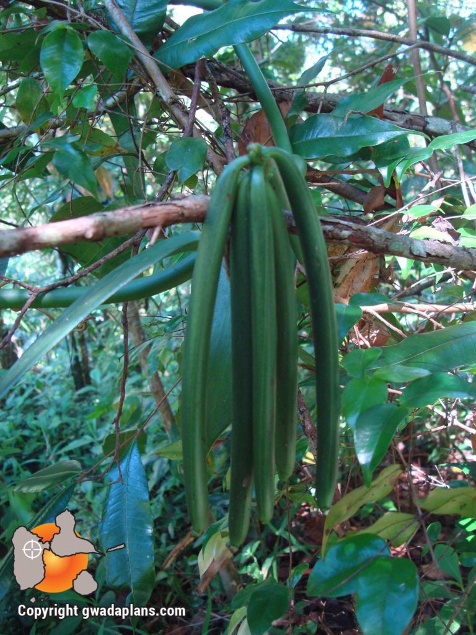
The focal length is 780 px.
Query: what is distance of the green vanilla bean located at (x=204, y=338) to the camera
In mm, please.
Result: 372
Query: Estimate the camera's range to point (x=197, y=389). In mm, please.
Result: 373
Query: Point (x=145, y=22) and point (x=362, y=397): which is further from the camera?
Result: point (x=145, y=22)
Query: How far off is the long narrow leaf located at (x=129, y=529) from the green vanilla bean located at (x=204, y=338) in mm?
Result: 225
